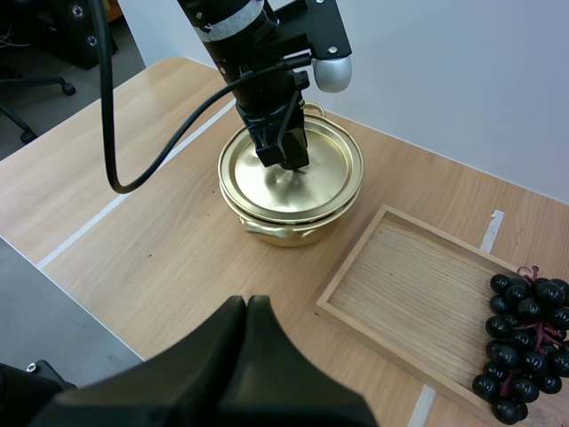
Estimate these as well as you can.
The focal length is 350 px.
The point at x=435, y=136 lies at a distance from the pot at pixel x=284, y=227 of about 285 mm.
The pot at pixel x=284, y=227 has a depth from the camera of 352 mm.
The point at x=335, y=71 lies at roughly 261 mm from the camera.
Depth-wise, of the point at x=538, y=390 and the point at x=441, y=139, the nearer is the point at x=538, y=390.
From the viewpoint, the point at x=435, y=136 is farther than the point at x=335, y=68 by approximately 231 mm.
